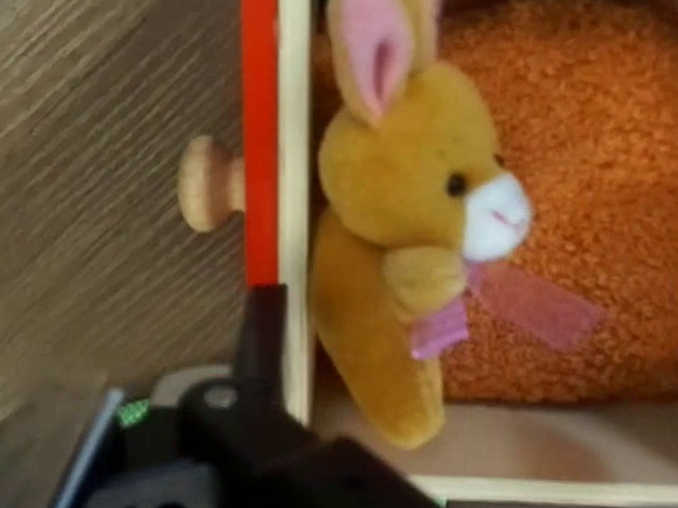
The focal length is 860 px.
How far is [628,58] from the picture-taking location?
0.18 metres

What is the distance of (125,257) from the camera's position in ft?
0.85

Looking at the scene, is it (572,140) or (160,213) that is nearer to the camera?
(572,140)

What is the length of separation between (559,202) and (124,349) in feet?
0.47

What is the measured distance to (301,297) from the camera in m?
0.17

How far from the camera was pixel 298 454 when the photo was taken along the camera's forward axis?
3.89 inches

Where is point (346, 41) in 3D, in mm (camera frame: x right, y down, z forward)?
(1, -36, 143)

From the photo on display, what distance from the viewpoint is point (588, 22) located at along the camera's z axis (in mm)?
185

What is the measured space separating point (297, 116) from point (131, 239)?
115 mm

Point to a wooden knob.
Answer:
(206, 182)

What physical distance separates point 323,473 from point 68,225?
180 millimetres

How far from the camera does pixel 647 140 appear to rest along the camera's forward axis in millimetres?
190

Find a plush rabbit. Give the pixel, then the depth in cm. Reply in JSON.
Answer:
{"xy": [414, 168], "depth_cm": 15.3}

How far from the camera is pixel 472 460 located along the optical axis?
19.9cm

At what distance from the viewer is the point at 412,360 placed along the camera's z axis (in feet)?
0.54

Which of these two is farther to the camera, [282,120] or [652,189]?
[652,189]

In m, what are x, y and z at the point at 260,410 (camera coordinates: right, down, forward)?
(-0.010, 0.021, 0.115)

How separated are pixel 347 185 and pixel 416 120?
0.02 m

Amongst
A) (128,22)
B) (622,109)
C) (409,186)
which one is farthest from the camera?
(128,22)
